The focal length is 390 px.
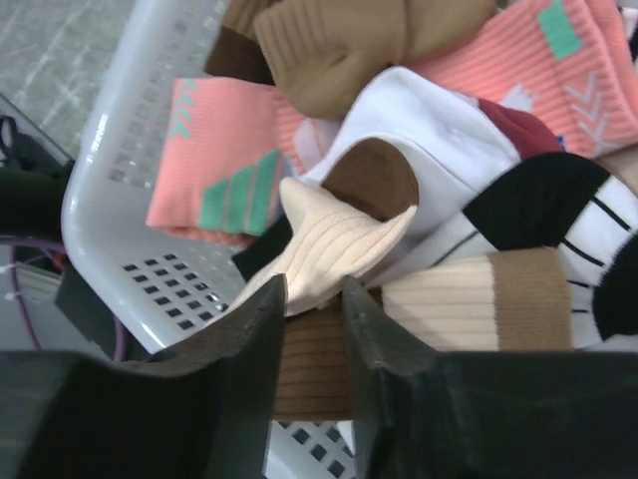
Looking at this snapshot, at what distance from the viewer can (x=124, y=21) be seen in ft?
1.19

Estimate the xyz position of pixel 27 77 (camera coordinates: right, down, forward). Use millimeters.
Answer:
(-328, -176, 426)

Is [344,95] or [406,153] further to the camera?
[344,95]

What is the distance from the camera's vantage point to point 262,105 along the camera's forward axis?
218 millimetres

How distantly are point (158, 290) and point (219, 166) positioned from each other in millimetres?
80

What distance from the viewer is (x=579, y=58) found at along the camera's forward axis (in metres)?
0.16

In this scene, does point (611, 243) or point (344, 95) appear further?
point (344, 95)

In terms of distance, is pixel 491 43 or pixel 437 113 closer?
pixel 437 113

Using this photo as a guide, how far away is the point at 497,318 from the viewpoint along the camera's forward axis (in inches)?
6.20

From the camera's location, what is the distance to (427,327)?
16.2 centimetres

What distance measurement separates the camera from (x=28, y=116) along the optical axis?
424 millimetres

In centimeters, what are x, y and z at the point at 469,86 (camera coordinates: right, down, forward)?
(7.7, -8.1, 21.0)

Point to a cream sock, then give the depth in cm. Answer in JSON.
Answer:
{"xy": [339, 235], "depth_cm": 16.3}

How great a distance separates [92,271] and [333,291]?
0.15m

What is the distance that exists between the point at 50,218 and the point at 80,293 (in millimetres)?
75

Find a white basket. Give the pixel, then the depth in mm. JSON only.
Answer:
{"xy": [121, 140], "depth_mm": 223}

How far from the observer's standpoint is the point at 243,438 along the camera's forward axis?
3.07 inches

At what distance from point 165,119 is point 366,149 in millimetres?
130

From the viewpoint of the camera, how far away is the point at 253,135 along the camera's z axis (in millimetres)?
218
